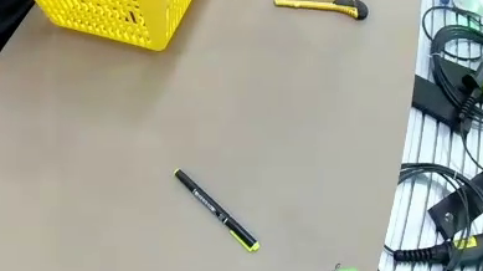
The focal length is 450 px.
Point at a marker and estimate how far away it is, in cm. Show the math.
Pixel: (243, 236)
Endpoints: (176, 169), (256, 249)
Size in pixels = sqrt((256 - 176)^2 + (249 - 169)^2) = 113 px
Real size: about 13.3 cm
Depth = focal length * real size / size in pixels = 450 * 13.3 / 113 = 53.0 cm
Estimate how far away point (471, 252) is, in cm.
56.7
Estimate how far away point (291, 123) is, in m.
0.560
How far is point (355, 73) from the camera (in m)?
0.584
